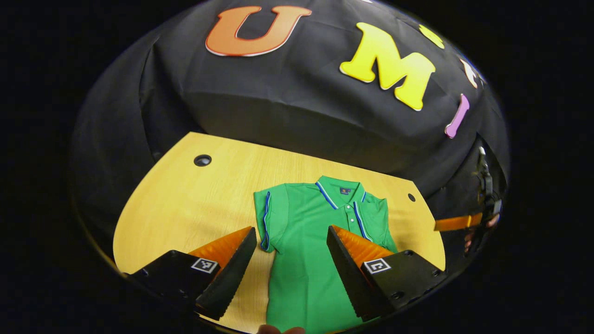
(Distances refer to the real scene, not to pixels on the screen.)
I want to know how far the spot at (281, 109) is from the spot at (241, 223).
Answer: 36.2cm
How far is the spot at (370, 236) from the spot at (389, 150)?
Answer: 39.0cm
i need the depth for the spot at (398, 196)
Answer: 49.0cm
